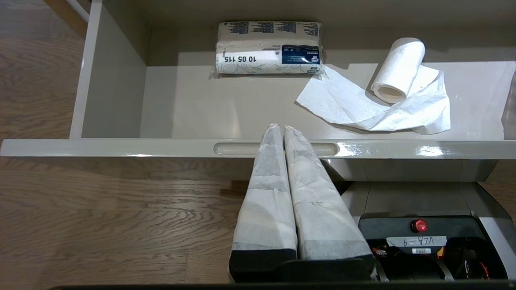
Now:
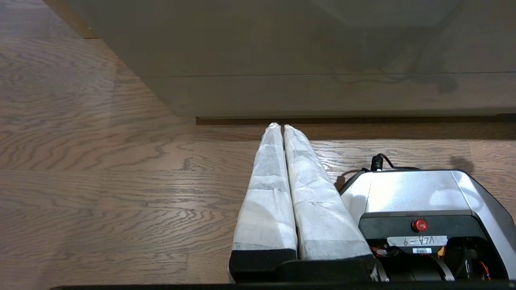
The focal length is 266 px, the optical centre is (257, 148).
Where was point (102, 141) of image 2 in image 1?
hidden
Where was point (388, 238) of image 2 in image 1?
[388, 238]
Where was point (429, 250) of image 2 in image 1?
[429, 251]
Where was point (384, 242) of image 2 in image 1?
[383, 243]
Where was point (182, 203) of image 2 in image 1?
[182, 204]
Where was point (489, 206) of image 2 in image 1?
[489, 207]
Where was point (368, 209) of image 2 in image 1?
[368, 210]
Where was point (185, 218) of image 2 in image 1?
[185, 219]
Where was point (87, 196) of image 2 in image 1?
[87, 197]
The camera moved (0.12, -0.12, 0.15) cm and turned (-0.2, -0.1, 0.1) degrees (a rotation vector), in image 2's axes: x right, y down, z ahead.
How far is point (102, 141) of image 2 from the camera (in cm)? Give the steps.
In image 1: hidden, so can't triangulate
Estimated depth ≈ 84.1 cm
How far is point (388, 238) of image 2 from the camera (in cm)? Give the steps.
In image 1: (388, 238)
Lens distortion: small
With the camera's turn undone = (388, 238) rotated by (0.2, 0.1, -0.1) degrees = (389, 237)
Parallax in x = 389 − 388 = 1 px, too small to triangulate
Estimated depth ≈ 57.6 cm
